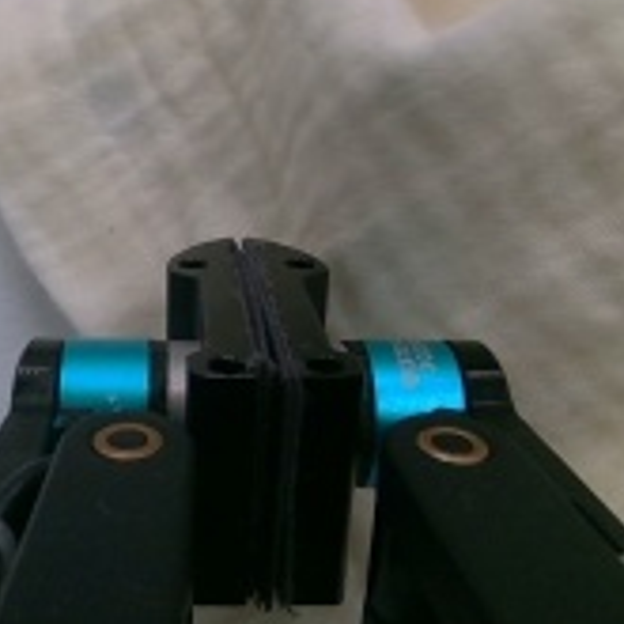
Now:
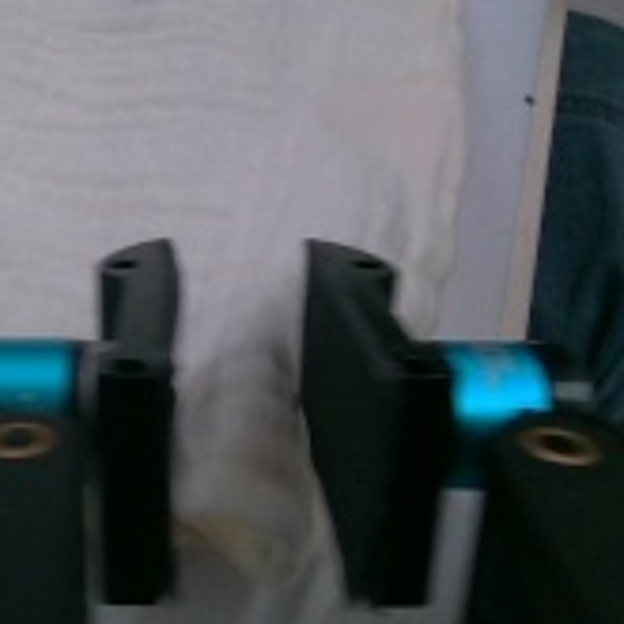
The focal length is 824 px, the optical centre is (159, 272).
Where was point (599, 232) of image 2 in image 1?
out of view
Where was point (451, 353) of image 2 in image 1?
on the gripper
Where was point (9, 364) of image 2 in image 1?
on the gripper
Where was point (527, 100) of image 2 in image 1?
out of view
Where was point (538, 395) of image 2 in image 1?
on the gripper
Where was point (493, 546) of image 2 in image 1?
on the gripper
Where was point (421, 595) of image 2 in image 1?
on the gripper
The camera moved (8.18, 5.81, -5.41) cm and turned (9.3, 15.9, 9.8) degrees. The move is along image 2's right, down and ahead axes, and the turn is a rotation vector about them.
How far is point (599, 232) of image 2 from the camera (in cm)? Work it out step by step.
Match in image 1: out of view, so can't triangulate
Estimated depth ≈ 30.4 cm
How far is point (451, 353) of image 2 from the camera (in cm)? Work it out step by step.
Match in image 1: it moves with the camera, so can't triangulate
Estimated depth ≈ 8.2 cm
